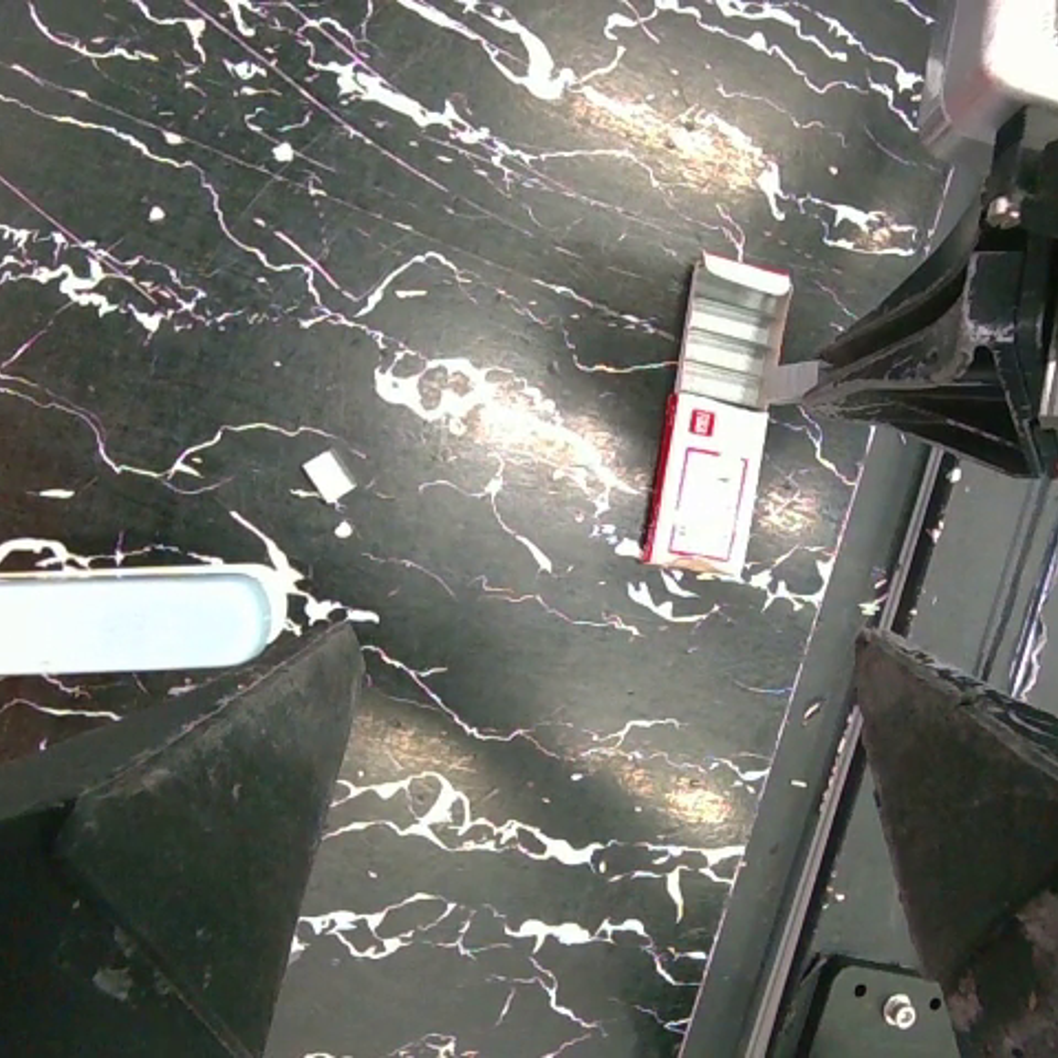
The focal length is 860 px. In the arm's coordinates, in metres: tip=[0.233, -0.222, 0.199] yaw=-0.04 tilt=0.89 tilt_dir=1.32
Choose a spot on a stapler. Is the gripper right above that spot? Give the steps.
Stapler: at (91, 624)
Going straight down, the gripper lands at: (482, 584)
Offset right in the picture ≈ -0.123 m
Offset up in the picture ≈ -0.010 m
Picture right, in the arm's axes = (cos(yaw), sin(yaw)) = (cos(-0.04), sin(-0.04)) = (0.999, -0.040)
Picture up, in the arm's axes = (-sin(yaw), cos(yaw)) = (0.040, 0.999)
Move = offset right * picture right + offset up * picture up = -0.123 * (0.999, -0.040) + (-0.010) * (0.040, 0.999) = (-0.123, -0.005) m
New position = tip + move = (0.233, -0.222) + (-0.123, -0.005) = (0.110, -0.227) m
Distance to move = sqrt((-0.123)^2 + (-0.005)^2) = 0.123 m
Lined up (within 0.02 m)? 0.123 >= 0.02, so no
